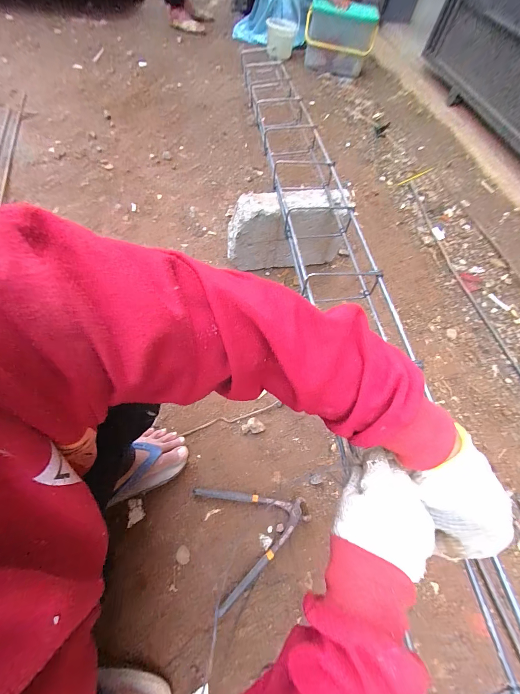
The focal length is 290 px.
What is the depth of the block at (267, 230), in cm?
80.0
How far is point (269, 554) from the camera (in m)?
0.535
